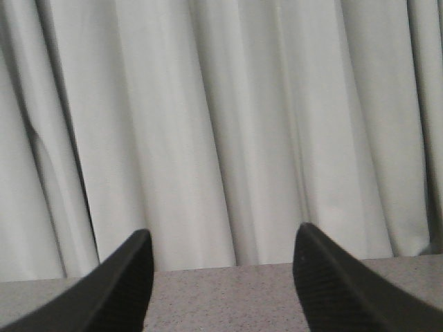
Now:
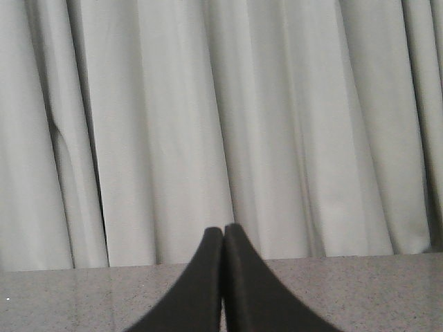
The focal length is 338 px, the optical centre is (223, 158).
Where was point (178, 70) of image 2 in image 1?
[164, 67]
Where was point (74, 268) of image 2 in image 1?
[65, 278]
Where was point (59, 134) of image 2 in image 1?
[38, 138]
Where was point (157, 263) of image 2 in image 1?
hidden
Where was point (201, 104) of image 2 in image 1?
[191, 105]
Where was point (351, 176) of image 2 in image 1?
[351, 178]
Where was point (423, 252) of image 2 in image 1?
[423, 253]
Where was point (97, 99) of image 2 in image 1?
[77, 102]
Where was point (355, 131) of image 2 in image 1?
[356, 131]
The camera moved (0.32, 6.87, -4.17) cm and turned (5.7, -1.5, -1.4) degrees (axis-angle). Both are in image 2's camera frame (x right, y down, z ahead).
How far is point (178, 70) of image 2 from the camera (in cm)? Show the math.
Same point in image 1: (164, 67)
Lens distortion: small
Without the rotation = (164, 67) rotated by (-5.7, 1.5, 1.4) degrees = (176, 101)
Shift in y = 101 − 70 = 31 px
Pixels from centre = 101 − 158 = -57 px
Depth = (focal length × move down − pixels from centre × move ahead) ÷ shift = (338 × 6.87 − (-57) × (-4.17)) ÷ 31 = (2322.06 − 237.69) ÷ 31 = 2084.37 ÷ 31 = 67.2 cm
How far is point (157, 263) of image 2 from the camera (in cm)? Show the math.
Same point in image 1: hidden, so can't triangulate
Depth by eye ≈ 69.6 cm
